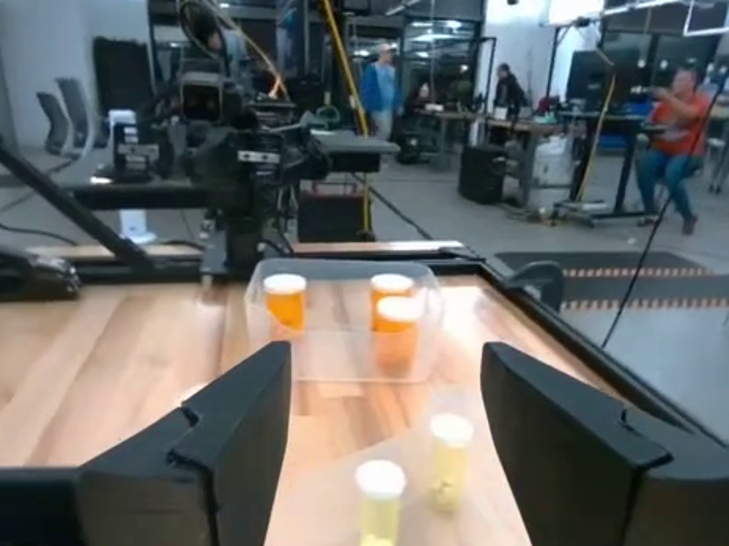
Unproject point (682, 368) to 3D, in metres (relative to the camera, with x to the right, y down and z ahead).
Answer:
(1.657, 0.501, 2.719)

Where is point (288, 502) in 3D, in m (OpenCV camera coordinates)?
(-0.048, 0.146, 0.322)

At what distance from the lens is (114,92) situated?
4606 millimetres

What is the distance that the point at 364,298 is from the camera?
728 mm

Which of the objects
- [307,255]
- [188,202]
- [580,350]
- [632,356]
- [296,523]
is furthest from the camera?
[632,356]

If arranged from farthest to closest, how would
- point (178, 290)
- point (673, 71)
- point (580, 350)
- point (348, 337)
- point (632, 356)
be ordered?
point (673, 71) → point (632, 356) → point (178, 290) → point (580, 350) → point (348, 337)

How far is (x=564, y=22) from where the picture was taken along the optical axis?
529.2cm

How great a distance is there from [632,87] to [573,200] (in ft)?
3.869

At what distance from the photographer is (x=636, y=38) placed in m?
4.888

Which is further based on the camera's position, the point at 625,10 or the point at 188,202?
the point at 625,10

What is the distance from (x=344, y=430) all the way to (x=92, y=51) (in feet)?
17.738

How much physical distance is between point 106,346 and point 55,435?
154 millimetres

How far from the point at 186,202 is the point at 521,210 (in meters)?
4.575

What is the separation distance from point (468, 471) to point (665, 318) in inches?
137.24

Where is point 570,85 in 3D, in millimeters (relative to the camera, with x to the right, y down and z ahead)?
(2060, -1878, 5188)

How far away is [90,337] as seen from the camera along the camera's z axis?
56.3 centimetres

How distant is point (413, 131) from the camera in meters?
5.661

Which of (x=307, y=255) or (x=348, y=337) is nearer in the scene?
(x=348, y=337)

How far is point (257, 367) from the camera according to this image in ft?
0.296

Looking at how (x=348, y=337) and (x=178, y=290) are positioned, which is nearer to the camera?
(x=348, y=337)

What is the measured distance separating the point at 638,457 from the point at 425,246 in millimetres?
883

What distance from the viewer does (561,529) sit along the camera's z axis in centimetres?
7.8

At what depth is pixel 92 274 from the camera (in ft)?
2.296
